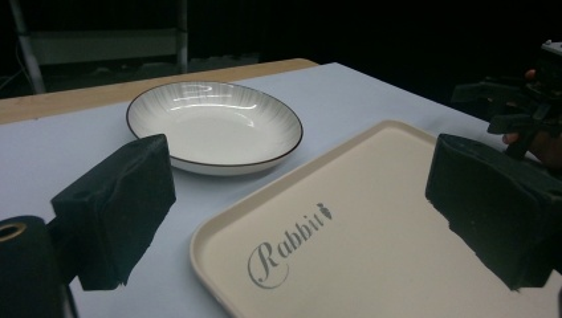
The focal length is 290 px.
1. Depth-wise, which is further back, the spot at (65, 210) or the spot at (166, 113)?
The spot at (166, 113).
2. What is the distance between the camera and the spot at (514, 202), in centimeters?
Roughly 6.4 centimetres.
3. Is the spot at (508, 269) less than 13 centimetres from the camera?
Yep.
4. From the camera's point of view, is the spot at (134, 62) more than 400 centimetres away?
Nope.
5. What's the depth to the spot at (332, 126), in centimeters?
Roughly 41.5 centimetres.
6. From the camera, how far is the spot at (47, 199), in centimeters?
Roughly 21.5 centimetres.
